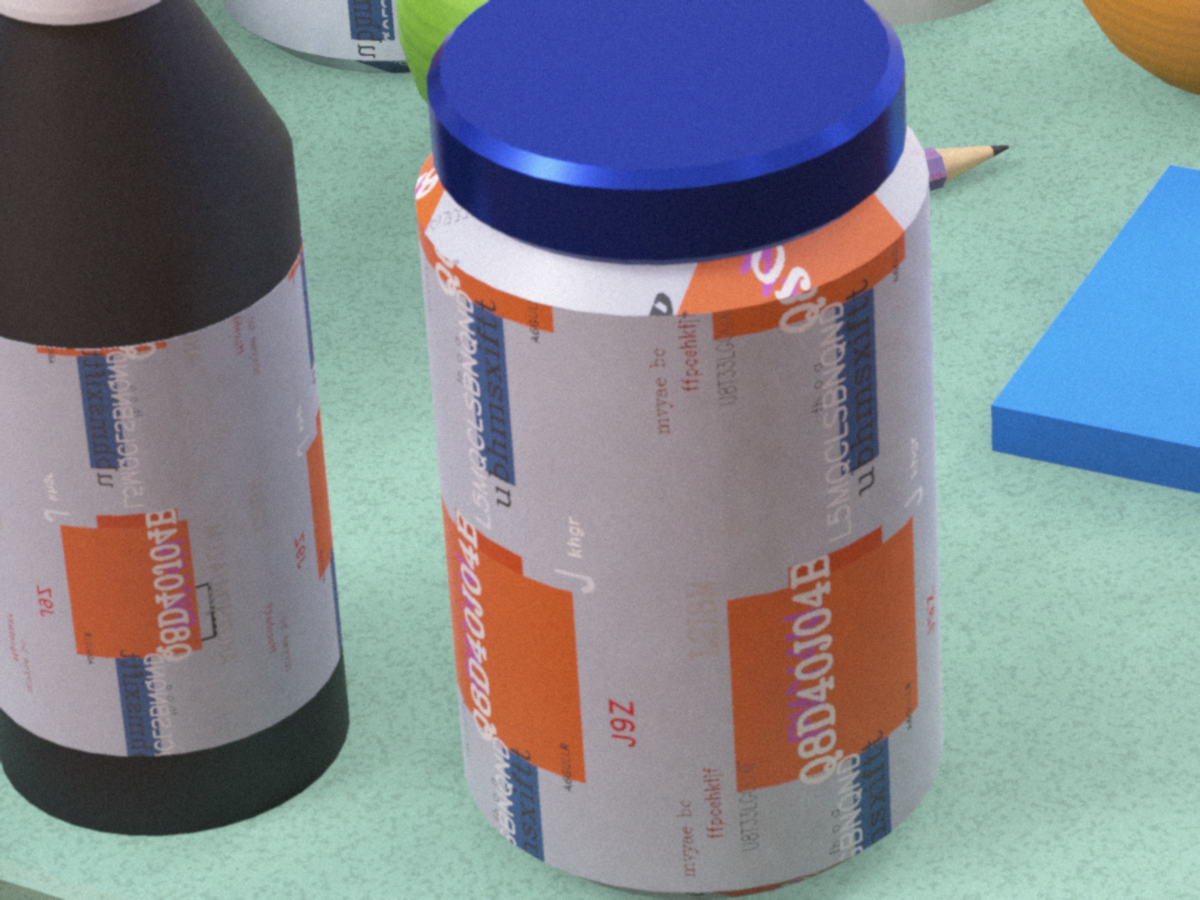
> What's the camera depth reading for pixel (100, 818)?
804 millimeters
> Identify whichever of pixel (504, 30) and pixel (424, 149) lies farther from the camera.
pixel (424, 149)
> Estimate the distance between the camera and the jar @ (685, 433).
732 millimeters
